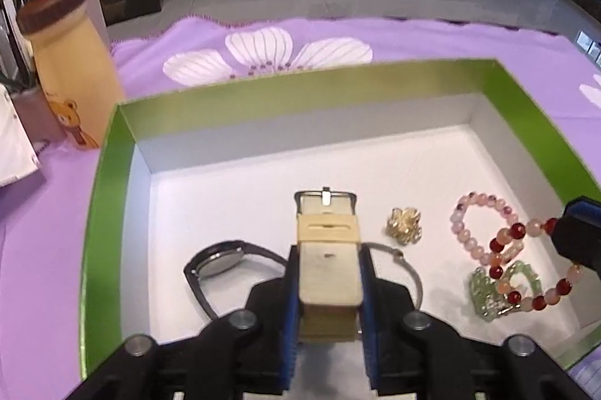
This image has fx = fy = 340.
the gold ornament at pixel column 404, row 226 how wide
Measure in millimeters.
About 24 mm, judging by the image.
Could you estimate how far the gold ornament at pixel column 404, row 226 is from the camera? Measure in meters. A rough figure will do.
0.21 m, roughly.
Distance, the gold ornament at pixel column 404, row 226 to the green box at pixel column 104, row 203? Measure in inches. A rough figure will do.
Estimated: 7 in.
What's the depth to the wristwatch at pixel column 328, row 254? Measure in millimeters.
It's 108 mm away.
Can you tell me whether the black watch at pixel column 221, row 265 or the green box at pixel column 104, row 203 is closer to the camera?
The green box is closer.
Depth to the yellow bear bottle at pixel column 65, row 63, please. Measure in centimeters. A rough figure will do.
Its depth is about 19 cm.
